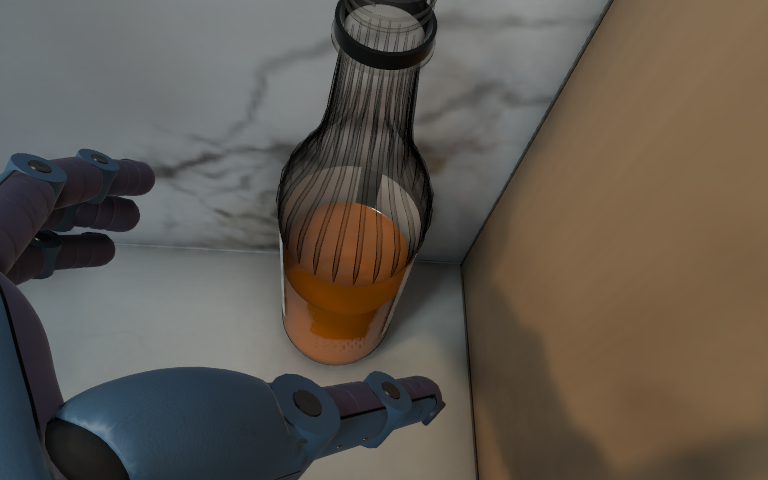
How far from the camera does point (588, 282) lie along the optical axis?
0.791 ft

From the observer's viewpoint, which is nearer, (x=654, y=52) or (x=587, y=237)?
(x=654, y=52)

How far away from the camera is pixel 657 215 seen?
19.5cm

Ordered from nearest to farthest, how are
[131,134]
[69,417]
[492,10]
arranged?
[69,417], [492,10], [131,134]

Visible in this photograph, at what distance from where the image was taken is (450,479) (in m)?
0.370

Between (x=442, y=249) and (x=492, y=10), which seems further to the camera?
(x=442, y=249)

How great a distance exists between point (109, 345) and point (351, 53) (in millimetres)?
294

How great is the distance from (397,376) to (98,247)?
0.229 meters

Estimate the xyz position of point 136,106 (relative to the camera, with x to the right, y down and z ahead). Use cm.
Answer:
(-12.5, -6.7, 29.1)

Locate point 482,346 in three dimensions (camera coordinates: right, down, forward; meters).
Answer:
(0.065, 0.071, 0.382)

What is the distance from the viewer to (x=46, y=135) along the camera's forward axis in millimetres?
310

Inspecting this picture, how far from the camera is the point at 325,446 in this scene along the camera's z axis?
0.145 metres

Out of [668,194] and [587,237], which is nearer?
[668,194]

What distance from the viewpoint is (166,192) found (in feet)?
1.179

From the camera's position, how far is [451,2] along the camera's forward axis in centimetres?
23.7

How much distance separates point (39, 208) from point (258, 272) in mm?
264

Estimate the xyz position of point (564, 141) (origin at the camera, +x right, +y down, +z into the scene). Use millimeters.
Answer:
(86, -47, 273)

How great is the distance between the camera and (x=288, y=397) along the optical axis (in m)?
0.142

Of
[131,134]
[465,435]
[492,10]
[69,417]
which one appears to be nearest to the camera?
[69,417]

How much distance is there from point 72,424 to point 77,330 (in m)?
0.320

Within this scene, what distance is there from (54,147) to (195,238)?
0.378 ft

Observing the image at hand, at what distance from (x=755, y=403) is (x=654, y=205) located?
7.3cm

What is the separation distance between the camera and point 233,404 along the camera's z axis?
0.389ft
